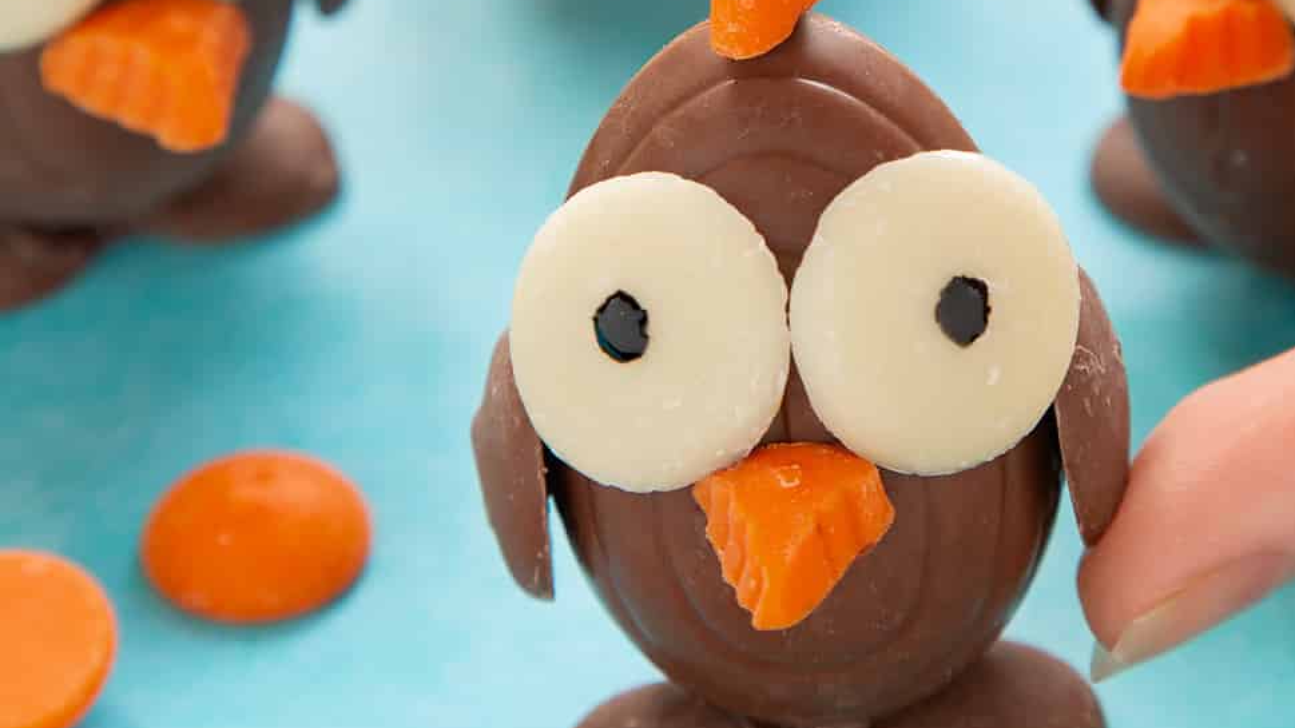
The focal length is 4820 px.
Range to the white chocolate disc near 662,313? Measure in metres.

0.346

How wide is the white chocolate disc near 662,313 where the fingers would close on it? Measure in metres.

0.023

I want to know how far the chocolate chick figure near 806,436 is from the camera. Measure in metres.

0.352

